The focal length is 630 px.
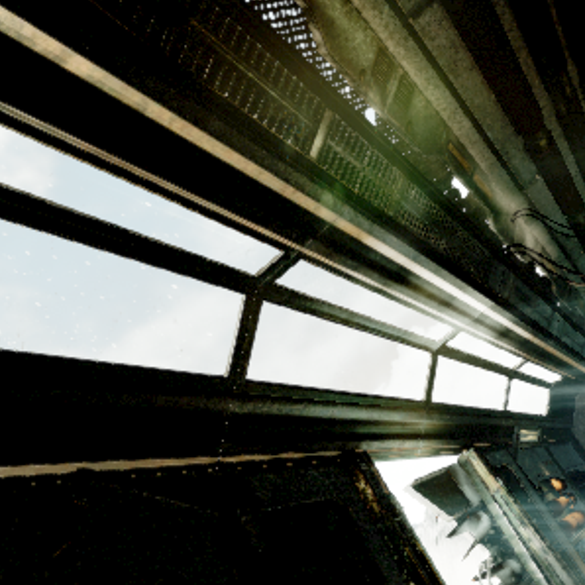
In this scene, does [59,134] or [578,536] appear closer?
[59,134]

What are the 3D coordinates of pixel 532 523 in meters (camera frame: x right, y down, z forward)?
(3.33, 3.19, 8.33)

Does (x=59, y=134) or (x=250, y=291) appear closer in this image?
(x=59, y=134)

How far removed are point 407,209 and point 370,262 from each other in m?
0.53

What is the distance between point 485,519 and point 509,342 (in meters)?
2.53

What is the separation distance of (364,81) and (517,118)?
6.57 feet

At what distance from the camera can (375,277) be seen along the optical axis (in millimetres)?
5342

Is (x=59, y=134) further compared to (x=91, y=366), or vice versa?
(x=91, y=366)

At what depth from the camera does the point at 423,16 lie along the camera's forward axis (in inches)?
174

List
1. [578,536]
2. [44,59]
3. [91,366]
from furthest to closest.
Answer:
[578,536], [91,366], [44,59]

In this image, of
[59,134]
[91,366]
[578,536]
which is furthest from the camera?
[578,536]

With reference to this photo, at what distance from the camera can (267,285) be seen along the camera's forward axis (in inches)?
184

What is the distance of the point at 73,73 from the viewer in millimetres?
2744

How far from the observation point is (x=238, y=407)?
15.2 feet

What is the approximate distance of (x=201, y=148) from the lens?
335 cm

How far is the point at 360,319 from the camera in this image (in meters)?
5.86

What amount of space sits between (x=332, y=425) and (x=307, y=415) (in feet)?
1.49

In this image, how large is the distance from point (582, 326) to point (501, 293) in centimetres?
607

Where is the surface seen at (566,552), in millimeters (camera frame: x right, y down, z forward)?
(4155, 3959, 9073)

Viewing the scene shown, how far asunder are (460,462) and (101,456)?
6396 millimetres

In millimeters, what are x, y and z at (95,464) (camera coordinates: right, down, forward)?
(-1023, 921, 3708)

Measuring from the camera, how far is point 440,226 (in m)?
5.54

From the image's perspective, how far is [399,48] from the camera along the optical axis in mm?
4238
